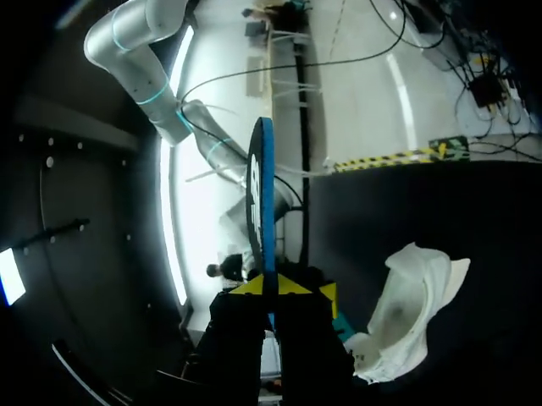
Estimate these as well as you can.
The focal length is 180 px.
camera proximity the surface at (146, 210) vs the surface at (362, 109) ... surface at (362, 109)
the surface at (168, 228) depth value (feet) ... 8.3
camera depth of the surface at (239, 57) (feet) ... 8.6
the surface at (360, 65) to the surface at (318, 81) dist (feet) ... 3.9
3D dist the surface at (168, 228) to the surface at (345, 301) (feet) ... 9.3
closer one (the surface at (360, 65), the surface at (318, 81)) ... surface at (360, 65)
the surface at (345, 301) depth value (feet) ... 1.4
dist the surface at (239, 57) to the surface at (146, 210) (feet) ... 11.5
